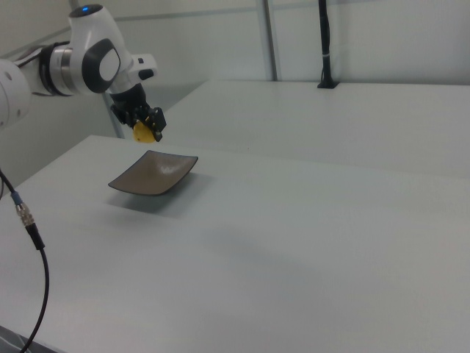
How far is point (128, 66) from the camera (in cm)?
96.3
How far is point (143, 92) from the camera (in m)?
1.039
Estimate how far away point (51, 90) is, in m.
0.888
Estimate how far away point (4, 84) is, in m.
0.640
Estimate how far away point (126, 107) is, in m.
1.023
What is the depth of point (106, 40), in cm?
88.5
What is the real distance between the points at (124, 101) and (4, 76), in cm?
38.2
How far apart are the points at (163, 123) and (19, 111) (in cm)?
44.2
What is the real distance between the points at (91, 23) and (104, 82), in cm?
11.6
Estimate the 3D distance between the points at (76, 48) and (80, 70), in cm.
4.5
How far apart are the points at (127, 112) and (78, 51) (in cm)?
24.3
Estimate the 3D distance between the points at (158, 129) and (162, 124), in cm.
1.8
